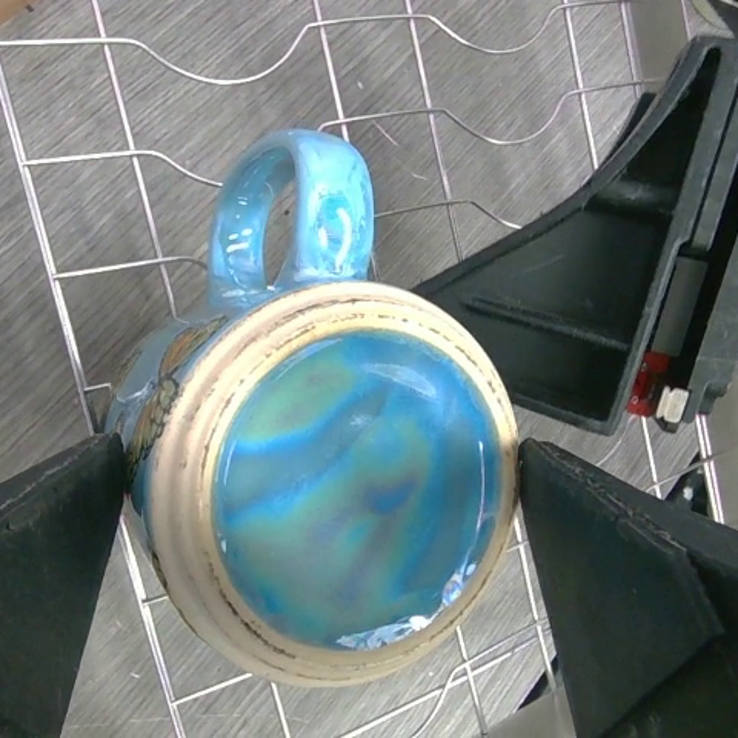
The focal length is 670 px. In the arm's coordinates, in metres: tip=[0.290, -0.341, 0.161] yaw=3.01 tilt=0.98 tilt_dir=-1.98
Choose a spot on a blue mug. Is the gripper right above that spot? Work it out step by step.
Blue mug: pixel (314, 423)
Where the gripper would land: (319, 452)
Offset right in the image ≈ -0.008 m
Offset up in the image ≈ 0.007 m
Image right, in the arm's axes = (cos(yaw), sin(yaw)) = (cos(3.01), sin(3.01)) = (-0.991, 0.131)
Image up, in the arm's axes = (-sin(yaw), cos(yaw)) = (-0.131, -0.991)
Move = offset right × image right + offset up × image up = -0.008 × (-0.991, 0.131) + 0.007 × (-0.131, -0.991) = (0.007, -0.008) m
Goal = tip + move = (0.290, -0.341) + (0.007, -0.008) = (0.297, -0.349) m
Length of the move = √(0.007² + (-0.008)²) = 0.011 m
Lined up (within 0.02 m)? 0.011 < 0.02, so yes
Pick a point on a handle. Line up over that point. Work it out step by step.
Handle: pixel (305, 157)
Where the gripper would land: (319, 452)
Offset right in the image ≈ -0.004 m
Offset up in the image ≈ 0.065 m
Image right, in the arm's axes = (cos(yaw), sin(yaw)) = (cos(3.01), sin(3.01)) = (-0.991, 0.131)
Image up, in the arm's axes = (-sin(yaw), cos(yaw)) = (-0.131, -0.991)
Move = offset right × image right + offset up × image up = -0.004 × (-0.991, 0.131) + 0.065 × (-0.131, -0.991) = (-0.005, -0.065) m
Goal = tip + move = (0.290, -0.341) + (-0.005, -0.065) = (0.285, -0.406) m
Length of the move = √((-0.005)² + (-0.065)²) = 0.065 m
Already lined up (within 0.02 m)? 0.065 ≥ 0.02, so no
